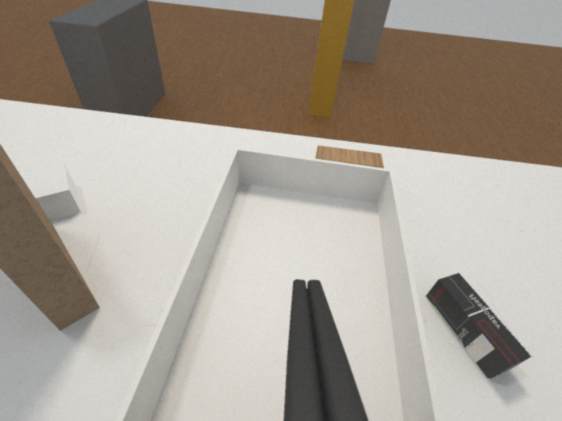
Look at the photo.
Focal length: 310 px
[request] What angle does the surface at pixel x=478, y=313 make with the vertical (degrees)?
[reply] 90°
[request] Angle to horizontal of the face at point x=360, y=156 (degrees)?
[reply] 0°
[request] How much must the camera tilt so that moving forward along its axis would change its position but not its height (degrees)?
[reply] 45°
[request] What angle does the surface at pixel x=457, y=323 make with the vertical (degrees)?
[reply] 0°
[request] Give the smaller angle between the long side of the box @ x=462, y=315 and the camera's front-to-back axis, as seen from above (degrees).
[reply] 24°
